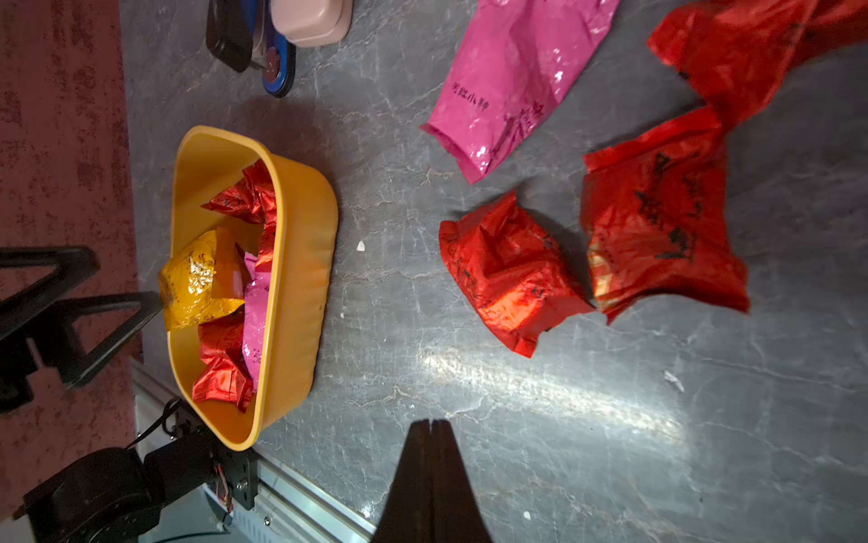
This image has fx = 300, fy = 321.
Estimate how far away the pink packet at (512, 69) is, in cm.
16.0
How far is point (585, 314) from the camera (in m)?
0.18
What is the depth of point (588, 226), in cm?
14.4
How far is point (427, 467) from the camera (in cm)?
7.4
